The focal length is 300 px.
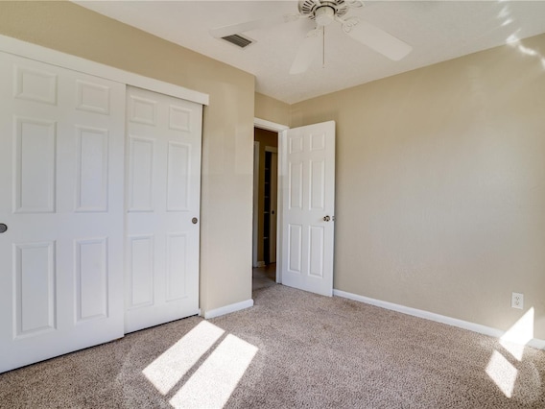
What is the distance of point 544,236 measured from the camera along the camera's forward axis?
227 centimetres

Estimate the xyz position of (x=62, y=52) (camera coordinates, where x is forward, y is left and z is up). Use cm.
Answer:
(205, 143, 104)

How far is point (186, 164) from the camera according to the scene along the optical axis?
274cm

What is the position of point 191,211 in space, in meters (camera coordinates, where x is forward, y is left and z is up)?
(2.80, 0.76, -0.07)

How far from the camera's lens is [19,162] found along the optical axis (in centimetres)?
191

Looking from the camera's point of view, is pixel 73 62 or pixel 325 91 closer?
pixel 73 62

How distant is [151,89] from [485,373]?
3.21 meters

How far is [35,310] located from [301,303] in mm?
2306

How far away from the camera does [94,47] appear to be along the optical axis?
218cm

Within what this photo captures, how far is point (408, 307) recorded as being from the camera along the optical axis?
299 centimetres

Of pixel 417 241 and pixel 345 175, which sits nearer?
pixel 417 241

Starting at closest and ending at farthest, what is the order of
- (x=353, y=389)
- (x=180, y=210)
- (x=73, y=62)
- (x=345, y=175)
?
(x=353, y=389) → (x=73, y=62) → (x=180, y=210) → (x=345, y=175)

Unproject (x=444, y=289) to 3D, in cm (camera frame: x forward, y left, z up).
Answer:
(276, -162, -80)

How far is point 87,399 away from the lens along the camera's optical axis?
164 centimetres

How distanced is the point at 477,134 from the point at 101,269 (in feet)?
10.8

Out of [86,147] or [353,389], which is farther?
[86,147]

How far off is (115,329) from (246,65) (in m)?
2.61

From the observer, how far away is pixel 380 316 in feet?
9.55

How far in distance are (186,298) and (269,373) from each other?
121cm

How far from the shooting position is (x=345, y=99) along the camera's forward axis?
3.51 m

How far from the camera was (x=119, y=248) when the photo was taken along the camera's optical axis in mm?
2333

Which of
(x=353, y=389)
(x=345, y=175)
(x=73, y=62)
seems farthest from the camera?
(x=345, y=175)

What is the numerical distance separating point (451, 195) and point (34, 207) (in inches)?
131
